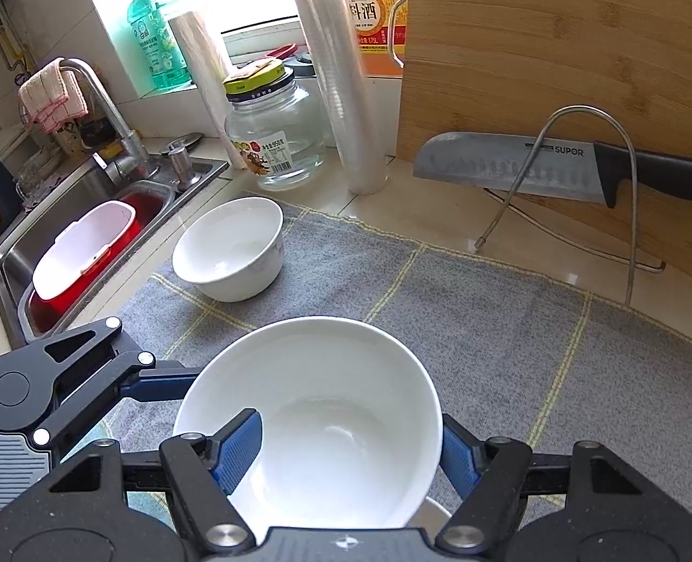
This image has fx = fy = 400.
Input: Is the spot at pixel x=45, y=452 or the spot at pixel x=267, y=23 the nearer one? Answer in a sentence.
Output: Checking the spot at pixel x=45, y=452 against the spot at pixel x=267, y=23, the one with less depth is the spot at pixel x=45, y=452.
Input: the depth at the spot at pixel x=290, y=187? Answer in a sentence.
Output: Judging by eye, the spot at pixel x=290, y=187 is 483 mm from the camera.
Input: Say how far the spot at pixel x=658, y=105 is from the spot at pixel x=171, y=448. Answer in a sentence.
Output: The direct distance between the spot at pixel x=658, y=105 and the spot at pixel x=171, y=448 works out to 322 mm.
